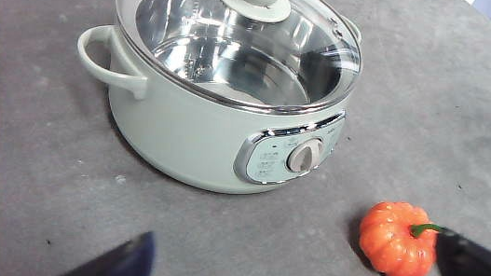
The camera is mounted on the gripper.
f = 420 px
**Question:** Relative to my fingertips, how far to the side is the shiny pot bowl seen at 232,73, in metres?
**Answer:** left 0.08

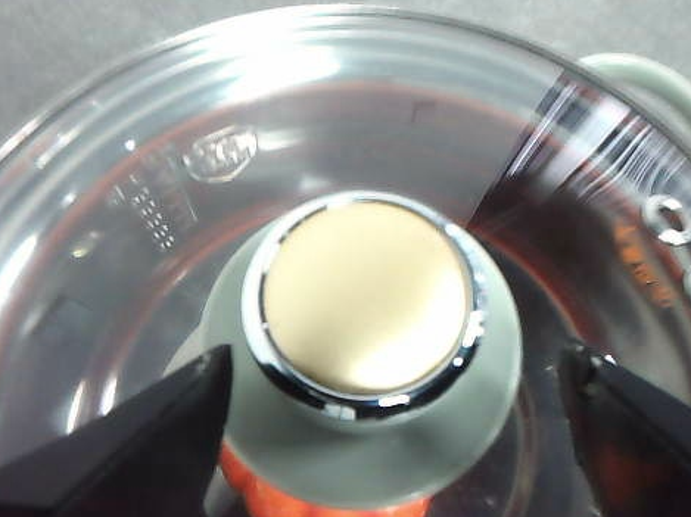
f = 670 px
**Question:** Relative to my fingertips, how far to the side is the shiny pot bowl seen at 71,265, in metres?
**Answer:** left 0.10

